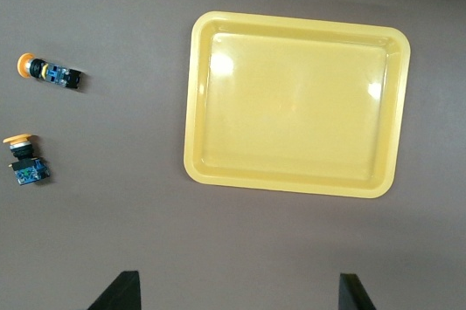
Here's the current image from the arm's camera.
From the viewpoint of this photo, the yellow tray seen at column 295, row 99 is 21.6 in away.
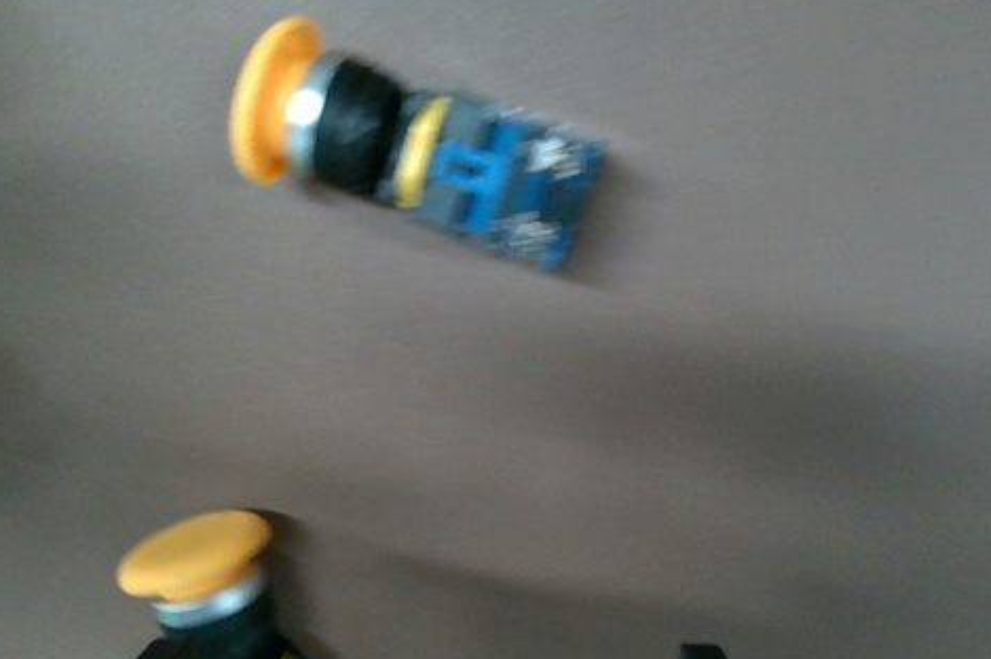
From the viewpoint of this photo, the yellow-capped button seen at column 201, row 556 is 8.3 in away.
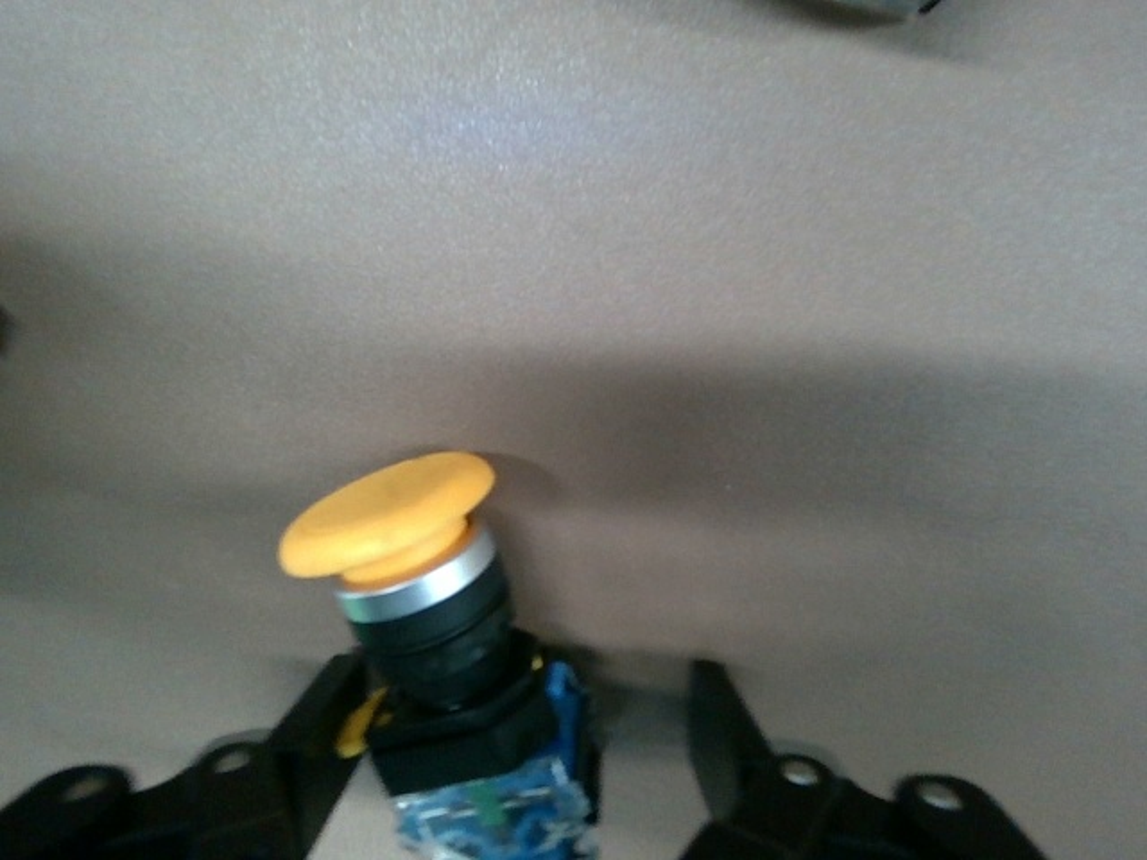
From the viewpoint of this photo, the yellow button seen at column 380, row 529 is 4.5 in away.
